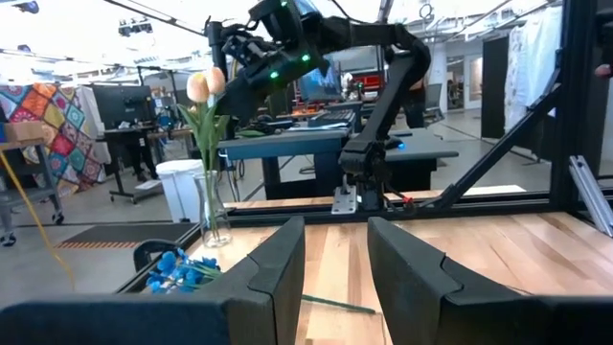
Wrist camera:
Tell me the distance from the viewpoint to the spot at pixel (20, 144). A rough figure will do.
310 cm

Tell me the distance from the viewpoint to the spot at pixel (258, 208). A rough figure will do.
74 cm

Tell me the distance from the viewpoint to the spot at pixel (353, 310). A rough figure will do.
38 cm

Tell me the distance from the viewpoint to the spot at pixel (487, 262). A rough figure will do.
45 cm

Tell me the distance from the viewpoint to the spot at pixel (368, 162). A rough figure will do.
61 cm

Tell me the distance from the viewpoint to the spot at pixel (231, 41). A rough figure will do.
49 cm

